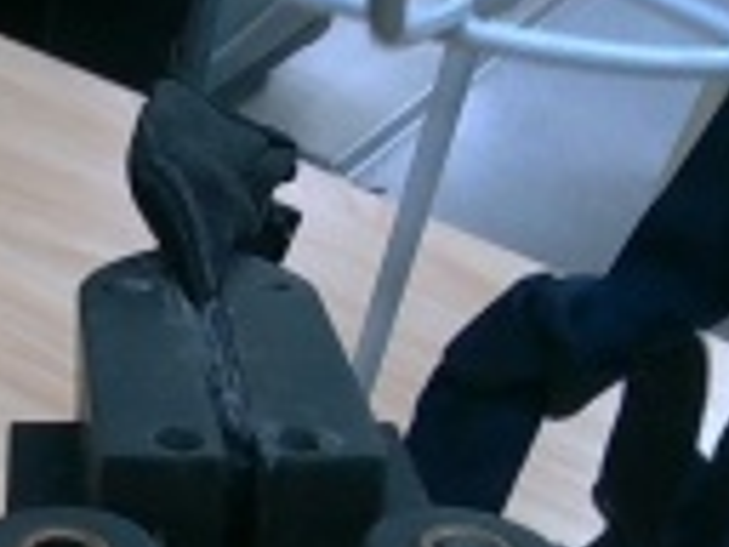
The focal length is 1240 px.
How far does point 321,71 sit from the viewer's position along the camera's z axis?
2.148 metres

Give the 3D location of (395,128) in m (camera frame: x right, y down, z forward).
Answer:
(0.040, -0.231, 2.036)

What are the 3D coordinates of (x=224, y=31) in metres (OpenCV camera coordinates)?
(-0.201, -0.344, 1.764)

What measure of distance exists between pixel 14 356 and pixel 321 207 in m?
0.165

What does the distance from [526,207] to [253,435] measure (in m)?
1.853

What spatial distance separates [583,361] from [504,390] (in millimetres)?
13

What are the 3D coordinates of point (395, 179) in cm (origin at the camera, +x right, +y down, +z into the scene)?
(3.7, -13.9, 189.2)

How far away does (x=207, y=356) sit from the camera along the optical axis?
0.319ft

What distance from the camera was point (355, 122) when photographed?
2.018m

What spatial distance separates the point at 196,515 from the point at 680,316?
96 millimetres

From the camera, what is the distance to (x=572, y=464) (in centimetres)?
42.2

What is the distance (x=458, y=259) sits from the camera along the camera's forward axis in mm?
509

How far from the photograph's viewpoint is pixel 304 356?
9.7cm

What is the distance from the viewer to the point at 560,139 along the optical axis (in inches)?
84.23

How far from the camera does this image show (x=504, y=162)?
6.657 ft

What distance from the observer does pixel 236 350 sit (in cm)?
9.7
